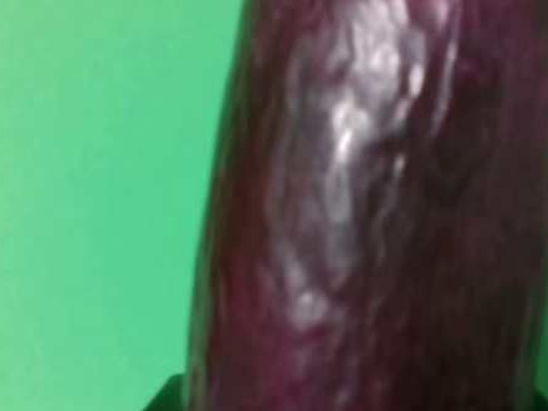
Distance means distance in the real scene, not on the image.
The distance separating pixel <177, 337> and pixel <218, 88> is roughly 7.8 centimetres.
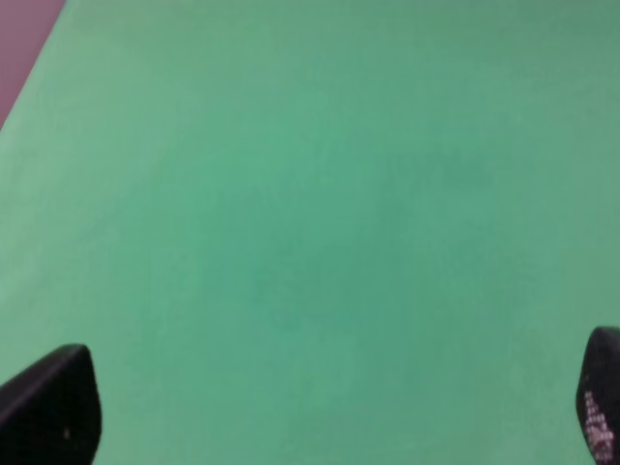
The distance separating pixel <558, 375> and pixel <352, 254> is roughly 14.5 centimetres.
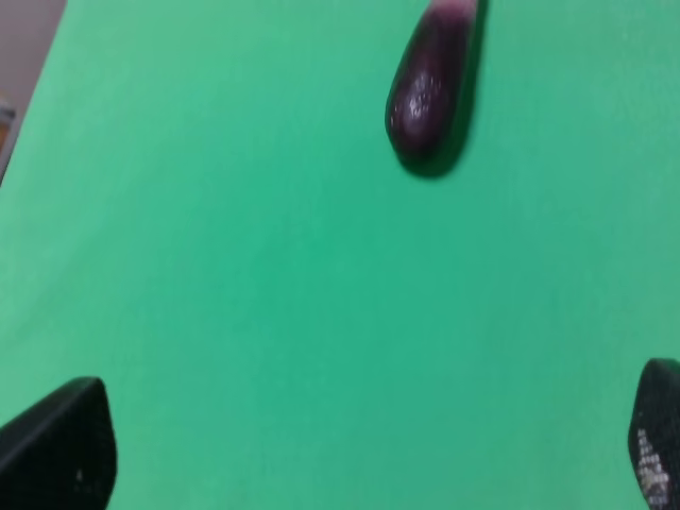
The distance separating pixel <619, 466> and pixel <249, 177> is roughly 26.7 centimetres.
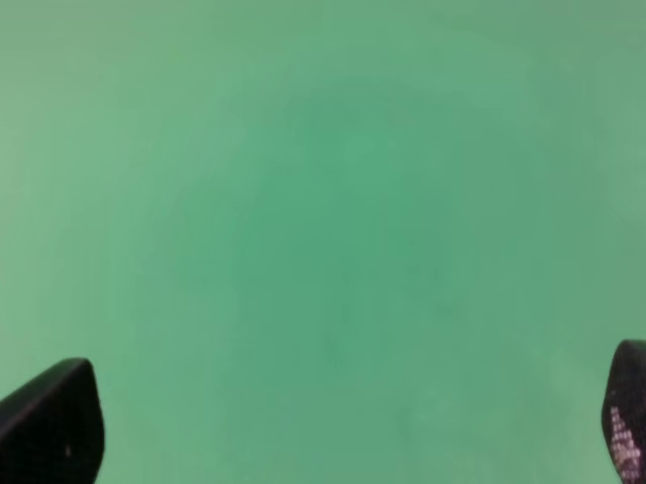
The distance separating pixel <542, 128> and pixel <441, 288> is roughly 14.4 centimetres.
